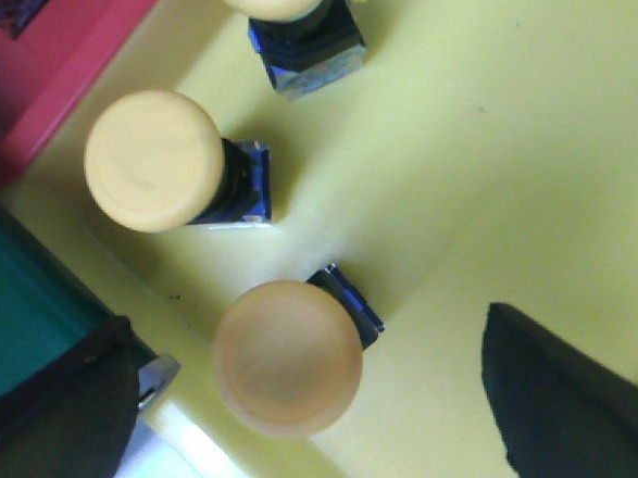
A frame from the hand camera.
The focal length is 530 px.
A gripper heading camera-left to come level with the yellow button at (153, 147) halts here. Which error is this, stopped short or overshot? stopped short
Which side edge of the image is the yellow button at (153, 147) close to, left or right? left
